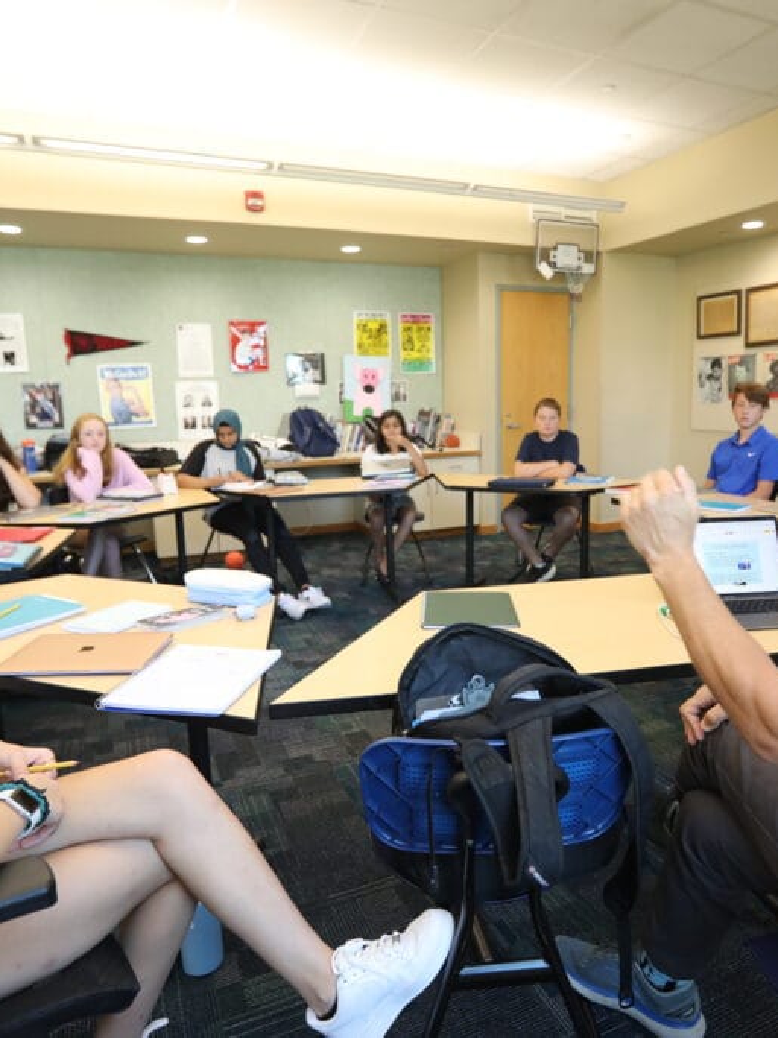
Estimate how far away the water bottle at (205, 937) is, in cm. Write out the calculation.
Edge pixels: (213, 914), (192, 977)
Real size ≈ 15.6 cm
Size in pixels = √((213 − 192)² + (977 − 914)²) = 66 px
Focal length ≈ 700 px
Depth = focal length × real size ÷ size in pixels = 700 × 15.6 ÷ 66 = 165.5 cm
